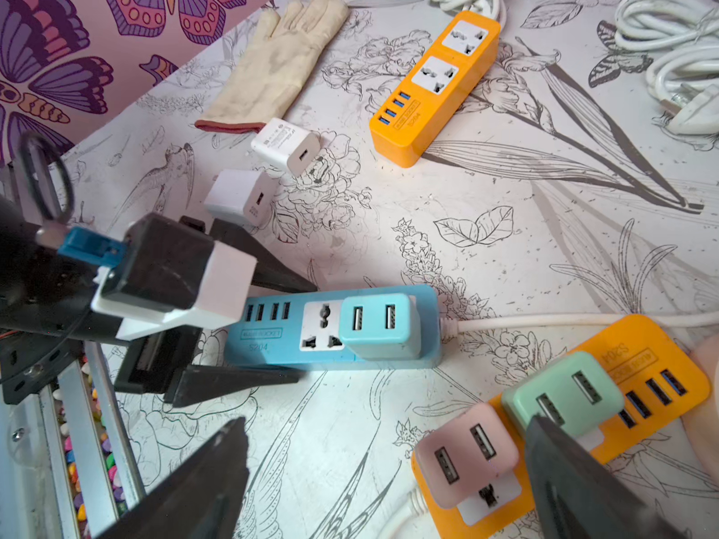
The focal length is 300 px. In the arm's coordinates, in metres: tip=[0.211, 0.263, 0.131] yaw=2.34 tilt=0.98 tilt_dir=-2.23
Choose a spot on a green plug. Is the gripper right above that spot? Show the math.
Green plug: at (565, 396)
Spot straight below the gripper: (409, 440)
Error right in the picture ≈ 0.068 m
Error up in the picture ≈ 0.015 m
Picture right, in the arm's axes = (cos(yaw), sin(yaw)) = (cos(2.34), sin(2.34)) = (-0.696, 0.718)
Picture up, in the arm's axes = (-sin(yaw), cos(yaw)) = (-0.718, -0.696)
Move = error right * picture right + error up * picture up = 0.068 * (-0.696, 0.718) + 0.015 * (-0.718, -0.696) = (-0.058, 0.038) m
Target = tip + move = (0.211, 0.263) + (-0.058, 0.038) = (0.153, 0.301) m
Distance to move = sqrt((-0.058)^2 + 0.038^2) = 0.069 m
Lined up (within 0.02 m)? 0.069 >= 0.02, so no
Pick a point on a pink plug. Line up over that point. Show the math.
Pink plug: at (466, 452)
Spot straight below the gripper: (409, 440)
Error right in the picture ≈ 0.025 m
Error up in the picture ≈ -0.005 m
Picture right, in the arm's axes = (cos(yaw), sin(yaw)) = (cos(2.34), sin(2.34)) = (-0.696, 0.718)
Picture up, in the arm's axes = (-sin(yaw), cos(yaw)) = (-0.718, -0.696)
Move = error right * picture right + error up * picture up = 0.025 * (-0.696, 0.718) + (-0.005) * (-0.718, -0.696) = (-0.014, 0.021) m
Target = tip + move = (0.211, 0.263) + (-0.014, 0.021) = (0.197, 0.284) m
Distance to move = sqrt((-0.014)^2 + 0.021^2) = 0.025 m
Lined up to begin with (within 0.02 m)? 0.025 >= 0.02, so no
